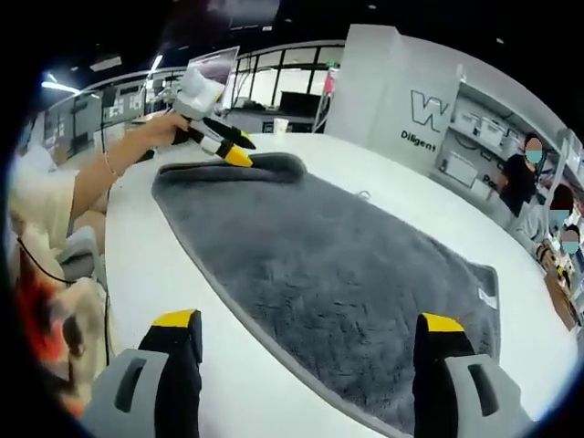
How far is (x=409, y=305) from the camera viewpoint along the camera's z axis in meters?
0.188

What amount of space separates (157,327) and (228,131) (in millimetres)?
358

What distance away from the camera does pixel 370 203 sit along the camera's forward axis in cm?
38.7

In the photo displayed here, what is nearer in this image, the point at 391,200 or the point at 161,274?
the point at 161,274

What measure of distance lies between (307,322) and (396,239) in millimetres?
214

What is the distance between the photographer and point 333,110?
245.2 centimetres

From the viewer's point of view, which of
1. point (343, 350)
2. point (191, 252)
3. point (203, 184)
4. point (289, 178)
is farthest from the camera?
point (289, 178)

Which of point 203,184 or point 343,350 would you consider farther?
point 203,184

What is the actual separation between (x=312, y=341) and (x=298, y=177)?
33.4 cm

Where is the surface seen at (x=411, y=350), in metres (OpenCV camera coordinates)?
(0.107, 0.122, 0.139)

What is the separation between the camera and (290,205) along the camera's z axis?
0.315m

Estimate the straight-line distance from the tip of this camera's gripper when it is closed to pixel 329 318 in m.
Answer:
0.051

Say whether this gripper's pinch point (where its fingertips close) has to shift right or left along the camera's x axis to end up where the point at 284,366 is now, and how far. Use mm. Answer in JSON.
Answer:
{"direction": "left", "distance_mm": 26}

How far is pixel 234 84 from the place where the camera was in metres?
4.303

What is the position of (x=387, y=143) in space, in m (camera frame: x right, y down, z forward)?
(1.171, -1.155, 2.314)

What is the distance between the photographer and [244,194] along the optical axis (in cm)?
31.0

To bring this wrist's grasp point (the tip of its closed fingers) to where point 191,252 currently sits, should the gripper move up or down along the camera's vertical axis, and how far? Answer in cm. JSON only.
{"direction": "up", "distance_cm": 2.6}

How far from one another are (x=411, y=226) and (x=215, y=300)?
360 millimetres

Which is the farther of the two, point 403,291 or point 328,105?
point 328,105

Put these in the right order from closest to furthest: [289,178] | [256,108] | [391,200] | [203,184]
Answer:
[203,184] < [289,178] < [391,200] < [256,108]

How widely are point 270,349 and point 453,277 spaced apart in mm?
293

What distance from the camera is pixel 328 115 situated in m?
2.512

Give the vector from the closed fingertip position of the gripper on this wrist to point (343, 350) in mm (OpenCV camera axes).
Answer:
(24, 52, 12)

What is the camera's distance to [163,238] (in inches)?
8.12

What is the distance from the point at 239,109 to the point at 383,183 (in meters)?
2.538

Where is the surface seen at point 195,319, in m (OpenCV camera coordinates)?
(-0.059, 0.052, 0.086)

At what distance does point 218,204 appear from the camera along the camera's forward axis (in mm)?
276
